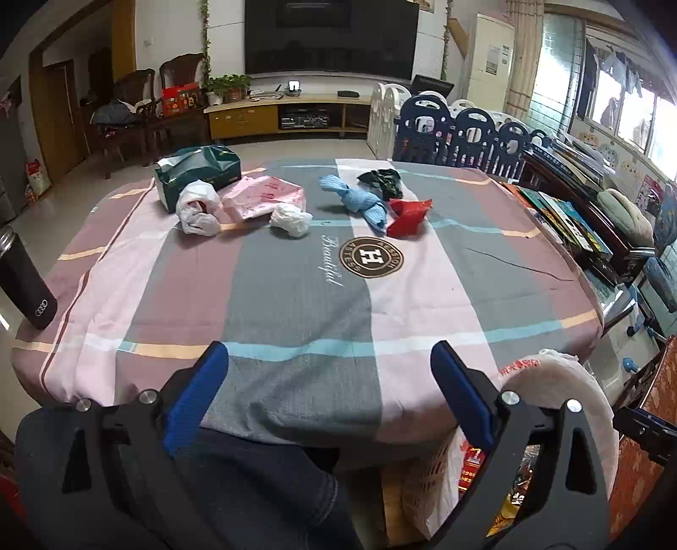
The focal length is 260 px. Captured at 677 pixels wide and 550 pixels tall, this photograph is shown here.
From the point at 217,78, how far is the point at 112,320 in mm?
2419

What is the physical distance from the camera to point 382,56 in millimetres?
1874

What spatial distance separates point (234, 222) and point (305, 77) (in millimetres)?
2438

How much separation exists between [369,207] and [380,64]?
254.1cm

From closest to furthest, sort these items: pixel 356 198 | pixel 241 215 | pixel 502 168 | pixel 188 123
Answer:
pixel 241 215 < pixel 356 198 < pixel 502 168 < pixel 188 123

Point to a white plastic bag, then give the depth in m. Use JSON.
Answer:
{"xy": [196, 210], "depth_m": 0.328}

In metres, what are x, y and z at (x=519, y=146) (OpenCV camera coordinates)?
(1.420, -0.928, 1.370)

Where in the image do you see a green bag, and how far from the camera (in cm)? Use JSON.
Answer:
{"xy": [198, 171], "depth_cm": 39.4}

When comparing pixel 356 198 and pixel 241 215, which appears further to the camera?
pixel 356 198

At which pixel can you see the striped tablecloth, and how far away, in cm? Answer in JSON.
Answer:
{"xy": [295, 296], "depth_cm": 27.7}

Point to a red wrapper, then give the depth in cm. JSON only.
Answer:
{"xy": [408, 216], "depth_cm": 34.7}

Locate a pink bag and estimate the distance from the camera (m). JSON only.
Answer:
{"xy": [264, 195], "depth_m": 0.370}

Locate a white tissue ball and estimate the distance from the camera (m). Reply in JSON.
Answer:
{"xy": [290, 220], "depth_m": 0.339}

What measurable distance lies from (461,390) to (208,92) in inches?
101.58

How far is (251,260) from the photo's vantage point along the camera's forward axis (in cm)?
31.5

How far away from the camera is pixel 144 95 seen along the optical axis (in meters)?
1.74

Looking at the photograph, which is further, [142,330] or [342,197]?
[342,197]

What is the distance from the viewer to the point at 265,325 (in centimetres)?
24.8

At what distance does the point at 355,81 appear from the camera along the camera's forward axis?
81.73 inches

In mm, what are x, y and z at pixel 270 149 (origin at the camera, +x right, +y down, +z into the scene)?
(-473, -1002, 1941)

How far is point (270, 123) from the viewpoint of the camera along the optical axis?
1.96 meters

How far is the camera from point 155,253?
31.8 cm

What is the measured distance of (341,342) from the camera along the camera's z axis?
0.24 metres
